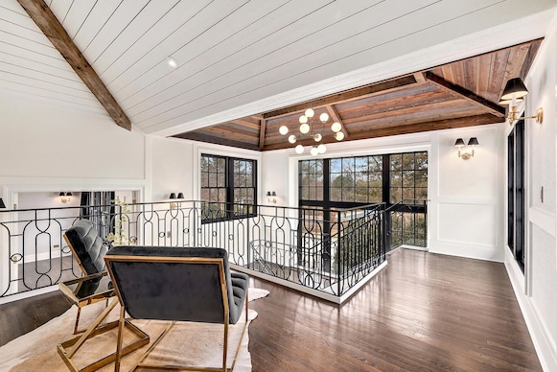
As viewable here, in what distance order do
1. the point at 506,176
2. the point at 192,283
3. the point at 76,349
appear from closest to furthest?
the point at 192,283 < the point at 76,349 < the point at 506,176

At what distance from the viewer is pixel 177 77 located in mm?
3004

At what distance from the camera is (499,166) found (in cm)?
446

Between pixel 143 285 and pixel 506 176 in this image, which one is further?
pixel 506 176

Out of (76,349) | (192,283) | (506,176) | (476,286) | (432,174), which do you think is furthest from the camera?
(432,174)

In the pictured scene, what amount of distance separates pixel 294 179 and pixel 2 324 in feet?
19.5

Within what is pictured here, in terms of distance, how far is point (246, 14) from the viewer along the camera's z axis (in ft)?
6.64

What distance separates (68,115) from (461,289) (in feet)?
20.1

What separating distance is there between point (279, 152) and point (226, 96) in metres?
4.16

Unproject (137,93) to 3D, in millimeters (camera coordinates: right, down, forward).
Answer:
(-2030, -1328, 3599)

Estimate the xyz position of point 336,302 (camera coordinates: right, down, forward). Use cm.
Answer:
(64, 129, 283)

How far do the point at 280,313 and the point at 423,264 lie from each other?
2.92 meters

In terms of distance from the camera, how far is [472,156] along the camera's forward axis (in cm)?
468

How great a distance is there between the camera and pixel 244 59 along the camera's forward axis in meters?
2.49

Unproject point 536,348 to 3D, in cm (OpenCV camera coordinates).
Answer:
(204, 129, 208)

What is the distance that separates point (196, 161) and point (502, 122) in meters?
5.87

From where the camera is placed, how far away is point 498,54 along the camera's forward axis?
274 cm

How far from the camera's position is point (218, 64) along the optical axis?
2646mm

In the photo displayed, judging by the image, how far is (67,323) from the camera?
7.76 ft

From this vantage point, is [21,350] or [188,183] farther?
[188,183]

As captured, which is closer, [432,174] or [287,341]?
[287,341]

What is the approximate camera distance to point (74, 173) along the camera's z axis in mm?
3928

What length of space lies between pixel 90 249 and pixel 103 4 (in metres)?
2.29
